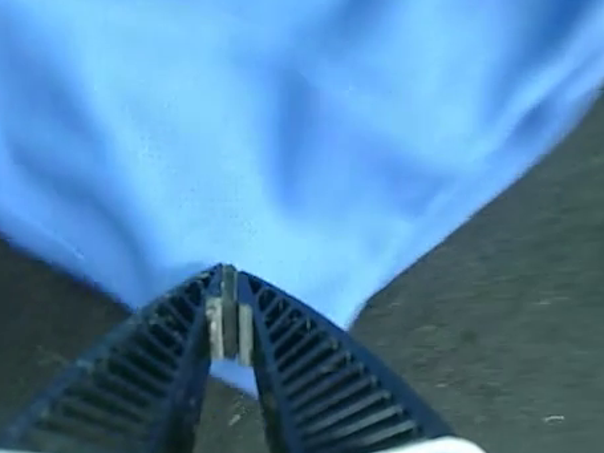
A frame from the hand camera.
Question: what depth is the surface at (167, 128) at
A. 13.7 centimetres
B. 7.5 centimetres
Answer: A

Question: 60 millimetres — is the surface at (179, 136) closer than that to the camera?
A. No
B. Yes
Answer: A

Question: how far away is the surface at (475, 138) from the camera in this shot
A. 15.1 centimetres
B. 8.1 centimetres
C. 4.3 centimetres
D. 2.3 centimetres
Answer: A

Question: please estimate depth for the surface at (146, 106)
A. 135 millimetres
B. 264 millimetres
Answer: A

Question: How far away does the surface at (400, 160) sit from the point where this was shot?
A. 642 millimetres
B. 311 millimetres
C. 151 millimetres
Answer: C

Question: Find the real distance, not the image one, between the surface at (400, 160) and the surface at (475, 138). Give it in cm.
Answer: 1.9 centimetres

